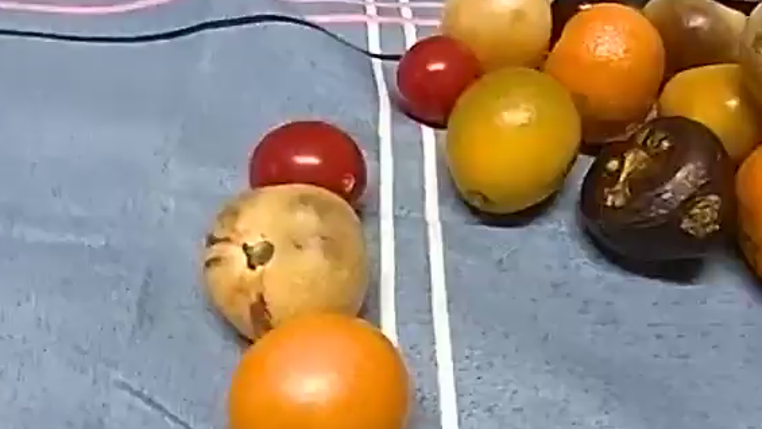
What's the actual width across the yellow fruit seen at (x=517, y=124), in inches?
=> I'd put it at 1.5 in.
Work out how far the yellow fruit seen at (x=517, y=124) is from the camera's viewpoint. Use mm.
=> Roughly 221 mm from the viewpoint.
